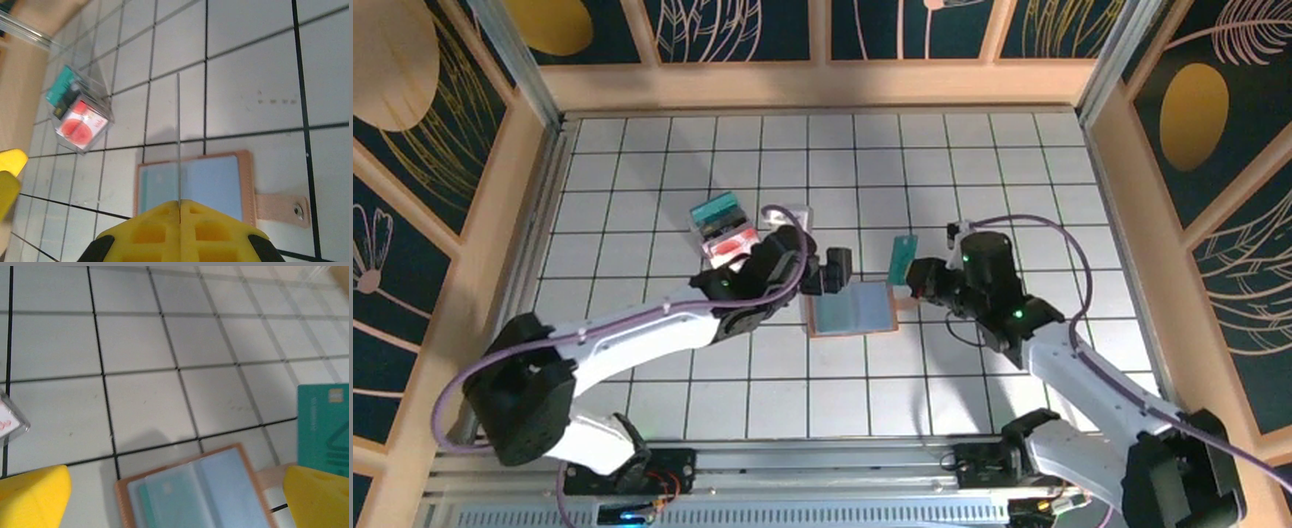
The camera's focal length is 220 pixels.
Question: Up or down, and how much, to bring the fingers in line with the sleeved card at 158,501 in the wrist camera picture, in centimeters? Roughly is fine. Tell me briefly.
Answer: Around 12 cm down, I think.

Question: is the sleeved card at 158,501 more right than the gripper fingers
Answer: No.

Question: Looking down the gripper's axis, how far ahead of the tips is the sleeved card at 158,501, in centimeters? Roughly is fine. Tell me briefly.
Answer: 8 cm ahead.

